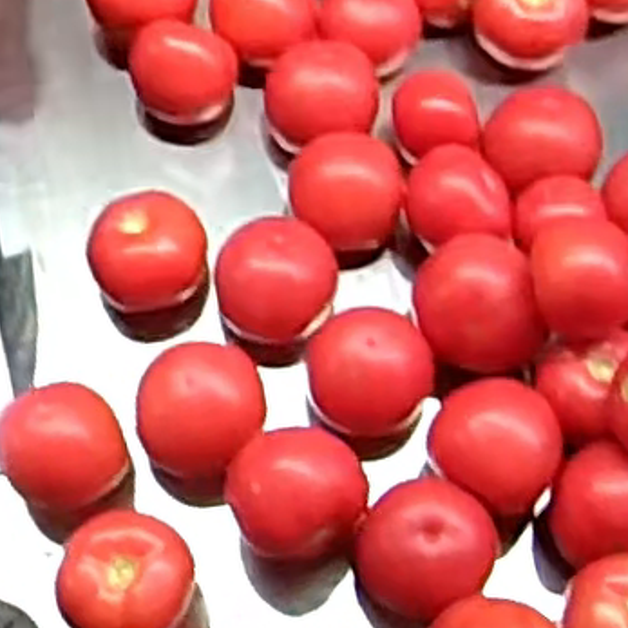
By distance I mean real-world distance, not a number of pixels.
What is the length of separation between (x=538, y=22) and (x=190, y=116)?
0.239 meters

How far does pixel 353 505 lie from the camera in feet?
1.947

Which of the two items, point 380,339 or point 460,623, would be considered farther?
point 380,339

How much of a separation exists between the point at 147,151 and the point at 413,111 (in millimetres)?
204

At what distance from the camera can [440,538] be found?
0.581 meters

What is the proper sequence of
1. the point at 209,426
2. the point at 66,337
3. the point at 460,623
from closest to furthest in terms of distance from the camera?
the point at 460,623
the point at 209,426
the point at 66,337

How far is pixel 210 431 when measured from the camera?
62.8 centimetres

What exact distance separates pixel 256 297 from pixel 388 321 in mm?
81

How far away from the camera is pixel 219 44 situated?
29.50 inches

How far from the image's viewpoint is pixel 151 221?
68.9cm

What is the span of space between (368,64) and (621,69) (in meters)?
0.219

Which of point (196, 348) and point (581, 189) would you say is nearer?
point (196, 348)

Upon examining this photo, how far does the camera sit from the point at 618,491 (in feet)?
1.911

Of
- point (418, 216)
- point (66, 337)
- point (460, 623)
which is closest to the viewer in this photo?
point (460, 623)

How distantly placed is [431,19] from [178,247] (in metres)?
0.279

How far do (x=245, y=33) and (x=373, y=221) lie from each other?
176 mm

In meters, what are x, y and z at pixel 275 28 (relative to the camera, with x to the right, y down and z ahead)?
(-0.025, -0.192, 0.779)

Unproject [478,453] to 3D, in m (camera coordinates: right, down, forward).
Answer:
(0.088, 0.075, 0.597)

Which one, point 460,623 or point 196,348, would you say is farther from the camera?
point 196,348

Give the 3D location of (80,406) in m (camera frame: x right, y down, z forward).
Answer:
(-0.129, 0.052, 0.626)

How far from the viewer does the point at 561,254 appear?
2.035 ft

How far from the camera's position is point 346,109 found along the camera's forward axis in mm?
747

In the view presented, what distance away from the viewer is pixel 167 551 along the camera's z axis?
1.931 feet
